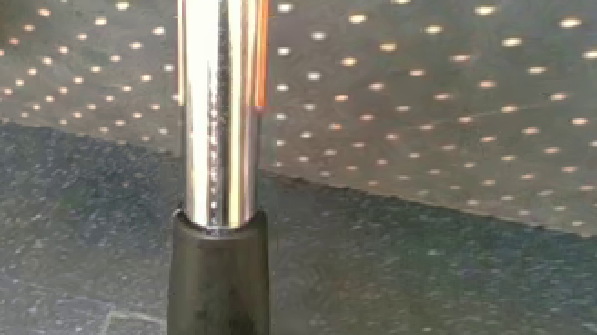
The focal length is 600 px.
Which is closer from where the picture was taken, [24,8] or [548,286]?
[24,8]

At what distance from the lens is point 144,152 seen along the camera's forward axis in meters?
0.34

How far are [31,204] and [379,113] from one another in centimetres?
20.7

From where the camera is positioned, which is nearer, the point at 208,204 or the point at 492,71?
the point at 208,204

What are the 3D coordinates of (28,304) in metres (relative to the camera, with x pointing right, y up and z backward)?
(-0.149, -0.076, -0.311)

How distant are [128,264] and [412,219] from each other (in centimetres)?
15.6

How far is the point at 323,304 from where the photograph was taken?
0.31m

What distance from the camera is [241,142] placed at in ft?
0.24

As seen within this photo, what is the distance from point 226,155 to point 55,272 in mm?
281

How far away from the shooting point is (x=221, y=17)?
66 millimetres

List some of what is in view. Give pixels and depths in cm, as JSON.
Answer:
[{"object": "chrome shaft", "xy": [222, 44], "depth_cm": 6.8}]

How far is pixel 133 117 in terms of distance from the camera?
312 mm

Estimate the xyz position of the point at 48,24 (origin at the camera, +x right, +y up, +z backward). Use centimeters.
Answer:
(-10.9, 6.3, -24.9)

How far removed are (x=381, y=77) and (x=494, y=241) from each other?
0.441 ft

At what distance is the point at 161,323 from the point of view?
1.013 feet

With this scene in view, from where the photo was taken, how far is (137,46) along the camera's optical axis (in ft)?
0.82

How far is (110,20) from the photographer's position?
0.780ft
